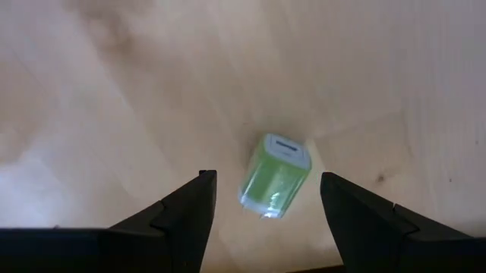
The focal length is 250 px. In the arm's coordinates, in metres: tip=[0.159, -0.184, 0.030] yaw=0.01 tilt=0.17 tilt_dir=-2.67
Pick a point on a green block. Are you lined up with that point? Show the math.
Green block: at (275, 176)
Spot straight below the gripper: (270, 166)
Gap right in the image ≈ 0.002 m
Gap up in the image ≈ -0.005 m
Image right, in the arm's axes = (cos(yaw), sin(yaw)) = (cos(0.01), sin(0.01)) = (1.000, 0.010)
Image up, in the arm's axes = (-sin(yaw), cos(yaw)) = (-0.010, 1.000)
Move = gap right * image right + gap up * image up = 0.002 * (1.000, 0.010) + (-0.005) * (-0.010, 1.000) = (0.002, -0.005) m
Goal = tip + move = (0.159, -0.184) + (0.002, -0.005) = (0.161, -0.189) m
Length of the move = sqrt(0.002^2 + (-0.005)^2) = 0.005 m
Lined up (within 0.02 m)? 0.005 < 0.02, so yes
